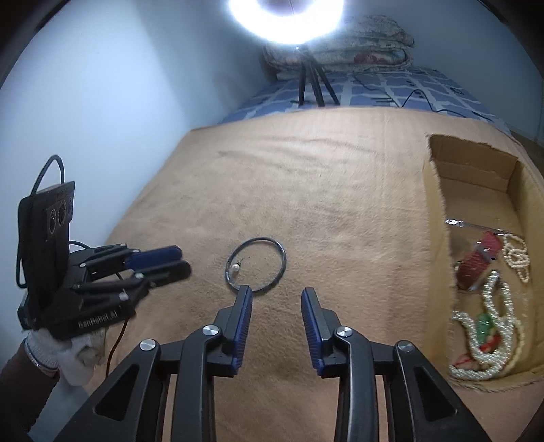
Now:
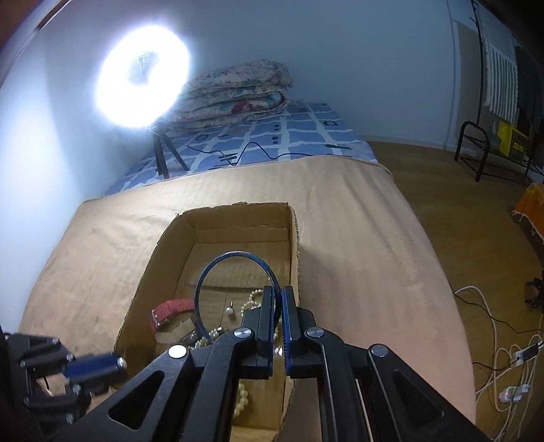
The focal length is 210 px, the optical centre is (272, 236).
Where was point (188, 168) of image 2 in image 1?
[339, 103]
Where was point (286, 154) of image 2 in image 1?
[444, 110]
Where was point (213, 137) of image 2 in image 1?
[343, 80]
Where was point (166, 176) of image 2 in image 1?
[320, 104]
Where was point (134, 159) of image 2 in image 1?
[245, 95]
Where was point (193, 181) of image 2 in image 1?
[367, 113]
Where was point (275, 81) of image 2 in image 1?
[399, 38]
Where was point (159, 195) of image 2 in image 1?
[325, 121]
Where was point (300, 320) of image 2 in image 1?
on the gripper
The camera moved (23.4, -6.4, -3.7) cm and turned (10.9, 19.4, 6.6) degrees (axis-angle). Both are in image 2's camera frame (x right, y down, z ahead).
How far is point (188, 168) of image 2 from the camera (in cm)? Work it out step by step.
Match in image 1: (339, 103)
Lens distortion: too large to triangulate
Estimated depth ~ 59.9 cm
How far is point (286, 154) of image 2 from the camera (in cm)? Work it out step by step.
Match in image 1: (444, 110)
Lens distortion: too large to triangulate
Estimated depth ~ 55.8 cm
